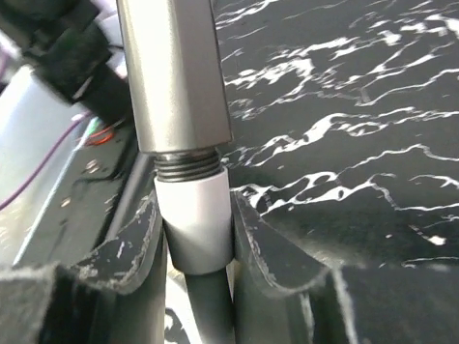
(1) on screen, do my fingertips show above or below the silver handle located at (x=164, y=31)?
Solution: Below
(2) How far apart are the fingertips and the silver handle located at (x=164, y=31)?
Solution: Roughly 2.7 inches
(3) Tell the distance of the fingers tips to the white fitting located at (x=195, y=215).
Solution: Roughly 1.6 inches
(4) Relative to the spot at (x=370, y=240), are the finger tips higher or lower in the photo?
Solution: Higher
